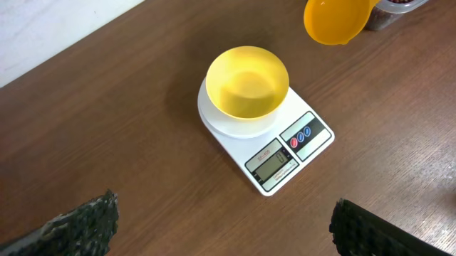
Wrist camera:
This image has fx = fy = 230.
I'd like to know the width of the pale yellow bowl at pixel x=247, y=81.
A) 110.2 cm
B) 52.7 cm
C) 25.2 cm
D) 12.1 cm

D

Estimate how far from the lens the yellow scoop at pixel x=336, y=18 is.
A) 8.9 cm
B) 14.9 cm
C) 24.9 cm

C

